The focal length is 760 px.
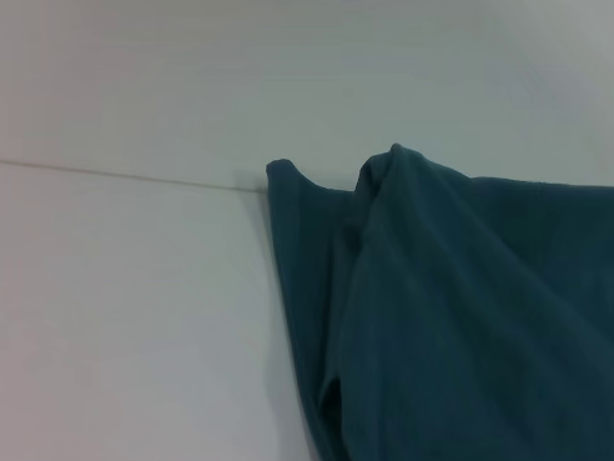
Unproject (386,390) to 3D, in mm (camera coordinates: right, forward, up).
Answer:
(28, 268, -57)

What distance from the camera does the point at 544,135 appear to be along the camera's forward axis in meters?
0.484

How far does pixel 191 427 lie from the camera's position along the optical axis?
237 millimetres

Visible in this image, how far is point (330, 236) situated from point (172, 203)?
0.224ft

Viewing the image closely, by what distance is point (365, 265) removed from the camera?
12.46 inches

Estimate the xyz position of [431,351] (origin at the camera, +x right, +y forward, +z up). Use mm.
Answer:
(47, 285, -46)

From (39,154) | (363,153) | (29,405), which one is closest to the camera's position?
(29,405)

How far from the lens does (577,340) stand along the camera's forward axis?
1.028 feet

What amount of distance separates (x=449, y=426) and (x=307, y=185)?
0.454ft

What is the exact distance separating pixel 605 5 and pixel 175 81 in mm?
562

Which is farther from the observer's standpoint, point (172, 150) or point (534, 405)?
point (172, 150)

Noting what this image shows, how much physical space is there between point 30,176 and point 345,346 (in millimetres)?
143

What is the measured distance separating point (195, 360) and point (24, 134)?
0.456 ft

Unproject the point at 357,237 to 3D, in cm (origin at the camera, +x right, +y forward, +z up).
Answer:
(2.2, 33.3, -0.3)

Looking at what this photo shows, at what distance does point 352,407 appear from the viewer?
0.841 ft

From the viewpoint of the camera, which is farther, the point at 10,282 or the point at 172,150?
the point at 172,150

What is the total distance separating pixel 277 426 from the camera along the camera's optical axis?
0.246m

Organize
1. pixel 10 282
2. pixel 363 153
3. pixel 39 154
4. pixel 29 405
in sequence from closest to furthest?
pixel 29 405
pixel 10 282
pixel 39 154
pixel 363 153

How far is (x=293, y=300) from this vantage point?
0.294 metres

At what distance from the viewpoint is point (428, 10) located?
616 millimetres

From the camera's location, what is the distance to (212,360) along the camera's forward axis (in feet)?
0.853

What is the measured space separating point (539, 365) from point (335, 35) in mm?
301

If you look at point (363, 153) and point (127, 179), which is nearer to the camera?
point (127, 179)
